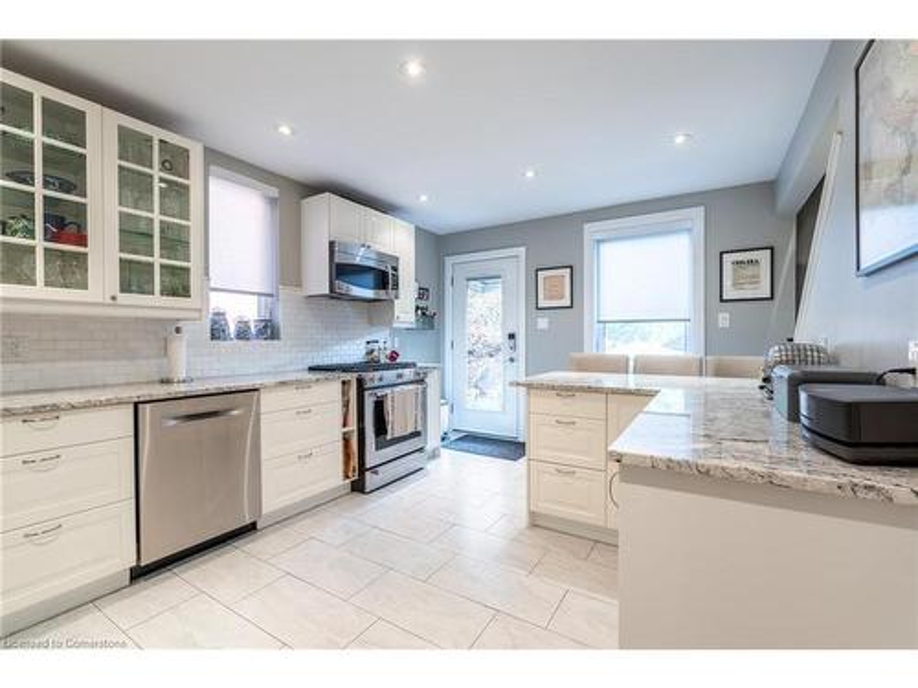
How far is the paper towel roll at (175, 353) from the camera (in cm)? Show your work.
Opposite edges: (176, 324), (176, 382)
Real span ≈ 34.4 cm
Apparent span = 382 − 324 = 58 px
Focal length ≈ 400 px
Distance = focal length × real span / apparent span = 400 × 34.4 / 58 = 237.2 cm
